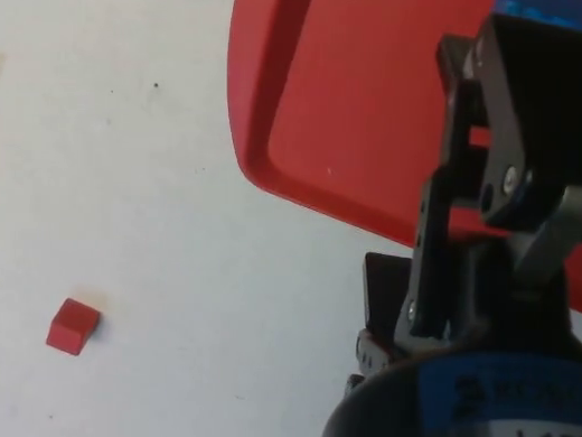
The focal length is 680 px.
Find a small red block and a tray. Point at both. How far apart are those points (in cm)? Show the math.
Small red block: at (74, 325), depth ≈ 55.1 cm
Tray: at (350, 83), depth ≈ 41.1 cm
Gap in the image plane ≈ 27.1 cm
Depth gap = 55.1 - 41.1 = 14.0 cm
Distance = sqrt(gap in the image plane^2 + depth gap^2) = sqrt(27.1^2 + 14.0^2) = 30.5 cm
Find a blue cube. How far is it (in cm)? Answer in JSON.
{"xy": [552, 9], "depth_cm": 33.0}
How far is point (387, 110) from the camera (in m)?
0.418
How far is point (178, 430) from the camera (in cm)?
65.1
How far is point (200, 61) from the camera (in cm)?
42.1
